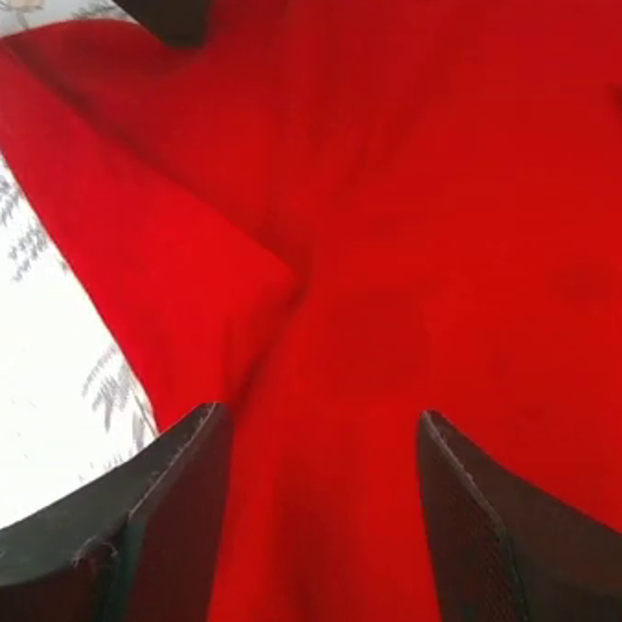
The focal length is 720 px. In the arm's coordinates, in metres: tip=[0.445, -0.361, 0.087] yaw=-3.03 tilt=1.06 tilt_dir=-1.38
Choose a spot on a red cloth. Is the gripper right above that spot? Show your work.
Red cloth: at (389, 205)
Going straight down, the gripper lands at: (351, 436)
Offset right in the image ≈ 0.012 m
Offset up in the image ≈ 0.070 m
Image right, in the arm's axes = (cos(yaw), sin(yaw)) = (cos(-3.03), sin(-3.03)) = (-0.994, -0.111)
Image up, in the arm's axes = (-sin(yaw), cos(yaw)) = (0.111, -0.994)
Move = offset right × image right + offset up × image up = 0.012 × (-0.994, -0.111) + 0.070 × (0.111, -0.994) = (-0.004, -0.071) m
New position = tip + move = (0.445, -0.361) + (-0.004, -0.071) = (0.441, -0.432) m
Distance to move = √((-0.004)² + (-0.071)²) = 0.071 m
Lined up (within 0.02 m)? 0.071 ≥ 0.02, so no
